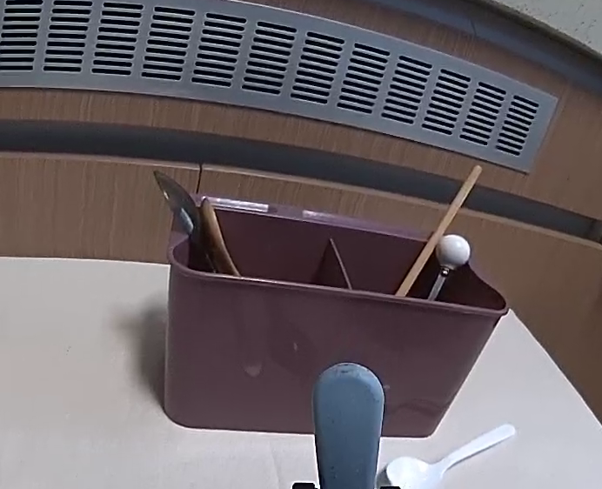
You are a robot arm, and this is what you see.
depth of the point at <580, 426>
approximately 0.374 m
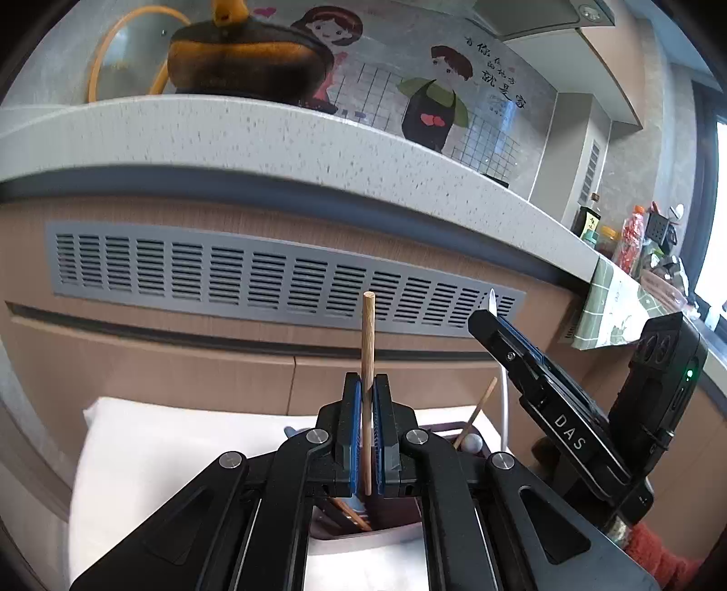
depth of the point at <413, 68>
approximately 0.596 m
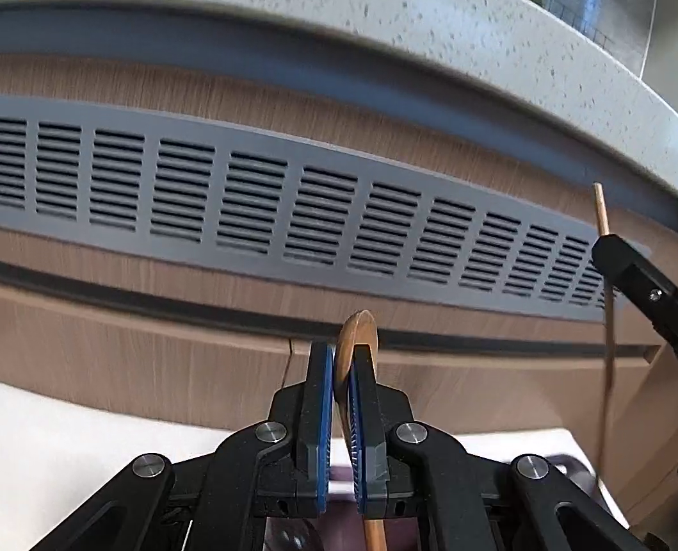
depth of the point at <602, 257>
approximately 0.145 m
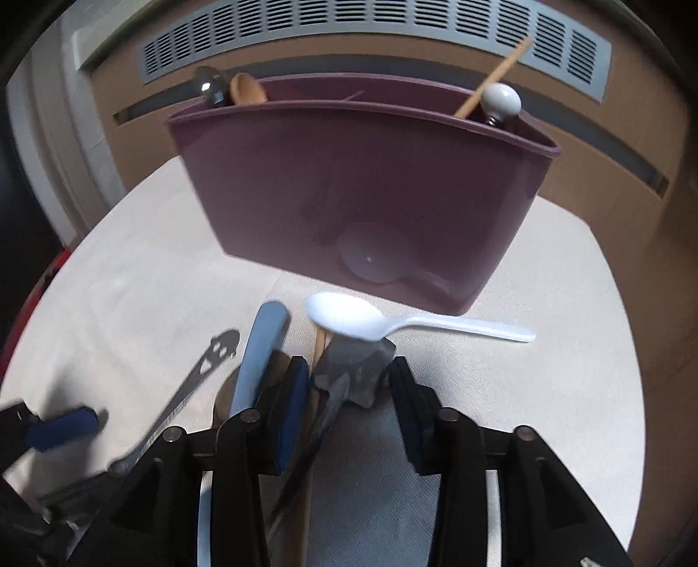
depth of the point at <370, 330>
approximately 0.137 m
